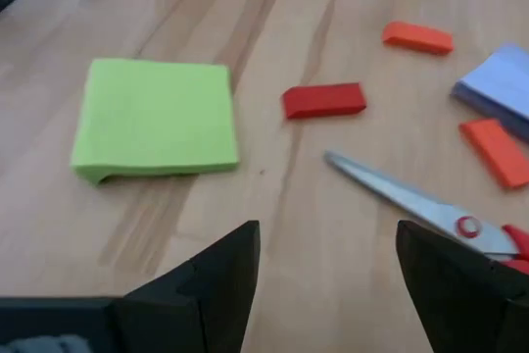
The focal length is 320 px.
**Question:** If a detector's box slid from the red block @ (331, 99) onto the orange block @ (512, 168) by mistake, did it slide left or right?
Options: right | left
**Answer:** right

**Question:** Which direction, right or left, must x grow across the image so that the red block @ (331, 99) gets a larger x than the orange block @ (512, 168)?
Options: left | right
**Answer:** left

